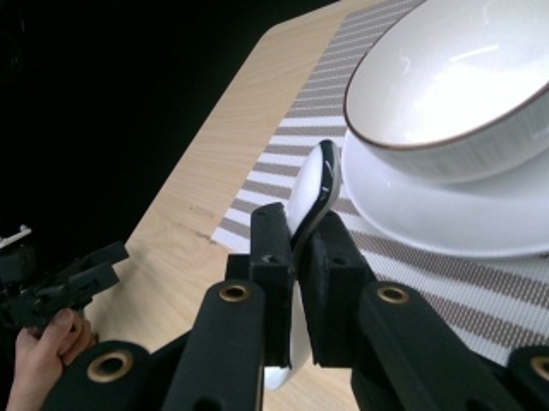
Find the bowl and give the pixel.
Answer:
[482,86]

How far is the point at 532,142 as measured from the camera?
0.531ft

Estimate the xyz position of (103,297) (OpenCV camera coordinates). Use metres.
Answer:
(-0.222, 0.119, 0.470)

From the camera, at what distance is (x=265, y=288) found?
0.077m

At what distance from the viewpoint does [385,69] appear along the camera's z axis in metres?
0.230

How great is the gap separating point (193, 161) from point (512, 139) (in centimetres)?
41.1

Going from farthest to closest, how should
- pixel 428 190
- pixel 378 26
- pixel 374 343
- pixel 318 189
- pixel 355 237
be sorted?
1. pixel 378 26
2. pixel 355 237
3. pixel 428 190
4. pixel 318 189
5. pixel 374 343

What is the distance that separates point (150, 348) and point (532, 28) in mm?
362

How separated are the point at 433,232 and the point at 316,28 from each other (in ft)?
1.175

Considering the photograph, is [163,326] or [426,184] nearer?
[426,184]

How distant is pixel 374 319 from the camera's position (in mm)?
64

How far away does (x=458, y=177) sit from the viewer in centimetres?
18.0

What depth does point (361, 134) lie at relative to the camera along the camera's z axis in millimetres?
199

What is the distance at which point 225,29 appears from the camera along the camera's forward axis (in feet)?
3.780

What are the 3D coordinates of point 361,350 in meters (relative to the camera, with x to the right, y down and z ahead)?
(0.016, 0.027, 0.071)

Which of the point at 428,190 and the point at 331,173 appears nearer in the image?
the point at 331,173

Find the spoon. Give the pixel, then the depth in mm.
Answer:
(316, 184), 91 mm

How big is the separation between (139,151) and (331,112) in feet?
2.807

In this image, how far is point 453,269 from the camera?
7.91 inches
